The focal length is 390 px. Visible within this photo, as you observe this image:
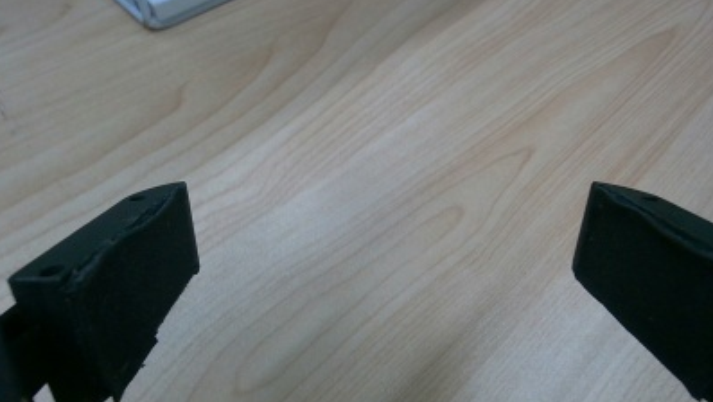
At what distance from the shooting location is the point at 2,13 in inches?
8.12

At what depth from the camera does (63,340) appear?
5.8 centimetres

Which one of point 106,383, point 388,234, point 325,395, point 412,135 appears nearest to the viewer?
point 106,383

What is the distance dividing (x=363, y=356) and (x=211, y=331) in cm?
5.1

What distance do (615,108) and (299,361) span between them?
0.191m

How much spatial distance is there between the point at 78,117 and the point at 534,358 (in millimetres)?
209

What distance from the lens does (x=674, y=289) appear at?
0.219 feet

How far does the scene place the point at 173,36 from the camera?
20.5cm

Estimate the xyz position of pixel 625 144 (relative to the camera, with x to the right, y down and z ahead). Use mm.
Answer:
(127, -27, 182)

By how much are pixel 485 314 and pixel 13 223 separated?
0.177 metres

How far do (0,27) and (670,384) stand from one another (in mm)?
332

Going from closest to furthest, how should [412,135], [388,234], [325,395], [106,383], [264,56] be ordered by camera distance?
1. [106,383]
2. [325,395]
3. [388,234]
4. [412,135]
5. [264,56]

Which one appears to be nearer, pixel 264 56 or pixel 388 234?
pixel 388 234

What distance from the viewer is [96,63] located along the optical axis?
0.628ft

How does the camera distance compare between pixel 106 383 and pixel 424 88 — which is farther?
pixel 424 88

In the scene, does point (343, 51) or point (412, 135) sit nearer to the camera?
point (412, 135)

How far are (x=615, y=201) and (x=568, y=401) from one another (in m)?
0.080

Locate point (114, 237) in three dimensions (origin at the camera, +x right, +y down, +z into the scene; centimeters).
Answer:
(-4.2, 0.6, 6.7)

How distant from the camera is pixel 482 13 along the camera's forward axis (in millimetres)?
230

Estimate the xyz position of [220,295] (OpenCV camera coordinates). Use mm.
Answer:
(-48, 33, 135)

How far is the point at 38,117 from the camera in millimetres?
172

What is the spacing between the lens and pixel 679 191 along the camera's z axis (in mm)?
169

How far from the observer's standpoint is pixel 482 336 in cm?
13.2
